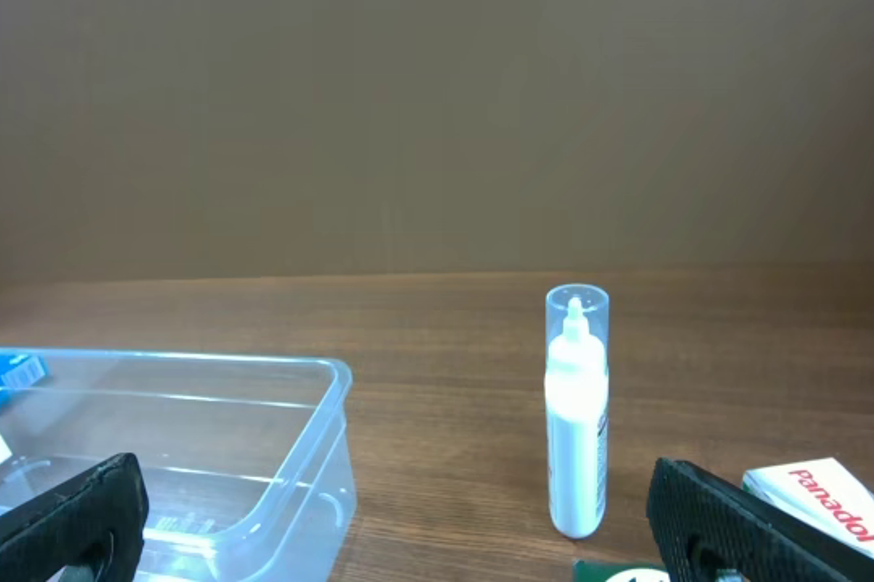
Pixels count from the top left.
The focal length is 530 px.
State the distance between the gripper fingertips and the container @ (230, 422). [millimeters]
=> approx 281 millimetres
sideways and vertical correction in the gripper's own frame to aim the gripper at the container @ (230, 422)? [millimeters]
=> 120 millimetres to the left, 151 millimetres down
